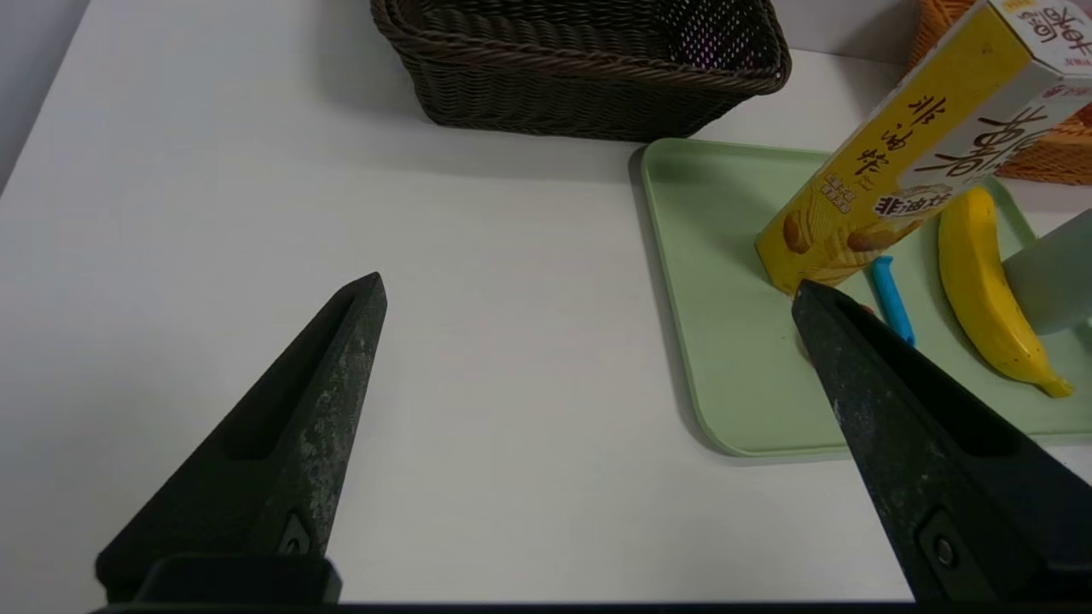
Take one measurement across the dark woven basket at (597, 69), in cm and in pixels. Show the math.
Real size ≈ 27.2 cm
Edges: (408, 70), (789, 70)
Size in the image = 789 − 408 = 381 px
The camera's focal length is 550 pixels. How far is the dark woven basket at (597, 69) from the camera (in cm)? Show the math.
Distance from the camera = focal length × real size / size in the image = 550 × 27.2 / 381 = 39.3 cm
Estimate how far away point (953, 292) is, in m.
0.442
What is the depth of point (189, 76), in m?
0.409
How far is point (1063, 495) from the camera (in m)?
0.070
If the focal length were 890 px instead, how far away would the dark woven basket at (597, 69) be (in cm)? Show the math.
Distance from the camera = focal length × real size / size in the image = 890 × 27.2 / 381 = 63.5 cm
